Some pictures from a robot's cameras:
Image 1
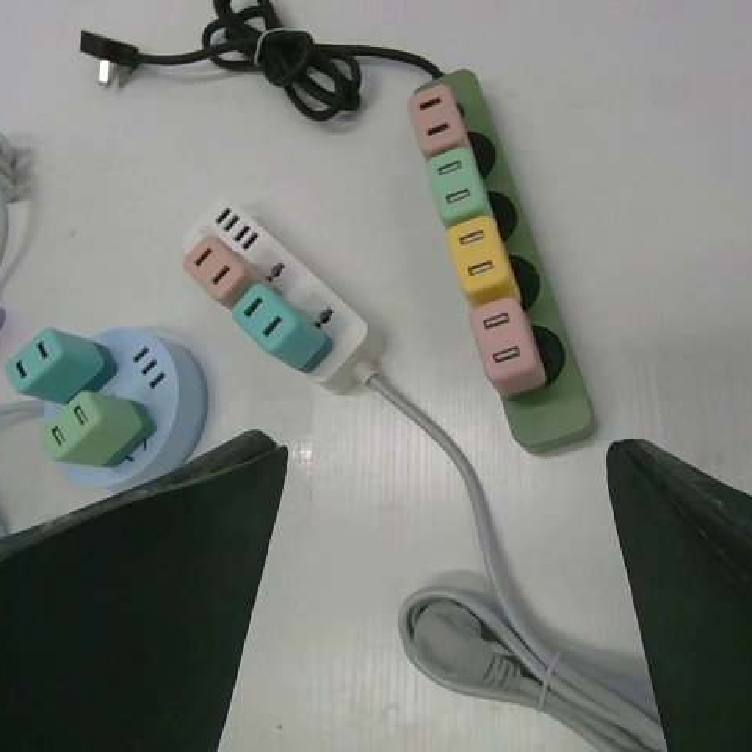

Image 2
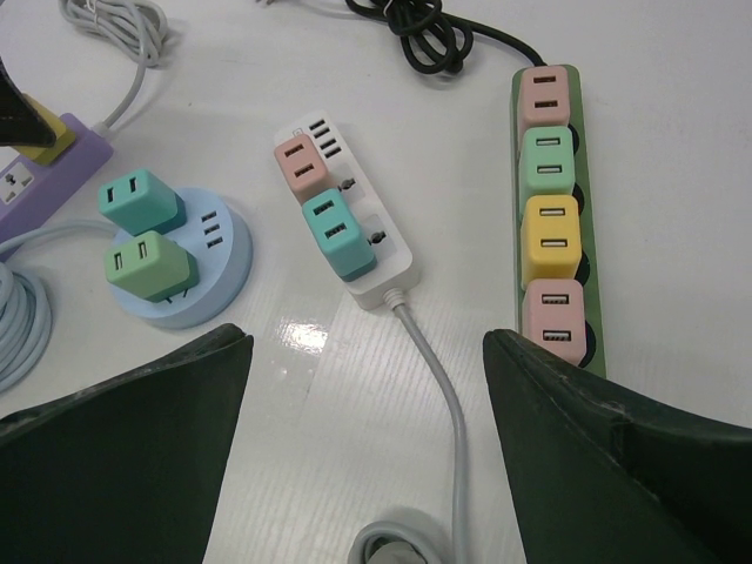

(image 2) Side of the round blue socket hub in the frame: left.
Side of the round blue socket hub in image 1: left.
